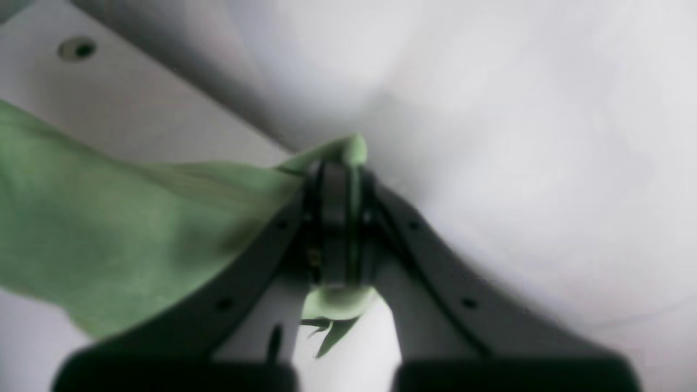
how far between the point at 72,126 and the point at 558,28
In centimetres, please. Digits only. 74
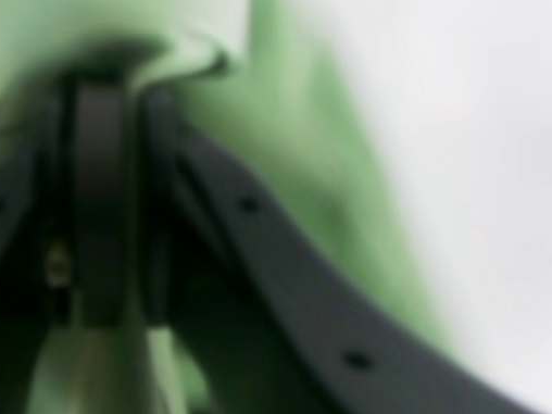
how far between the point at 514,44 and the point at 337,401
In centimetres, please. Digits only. 17
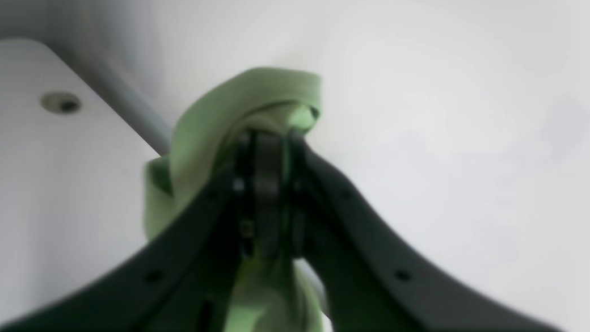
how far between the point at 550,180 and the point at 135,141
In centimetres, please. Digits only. 76
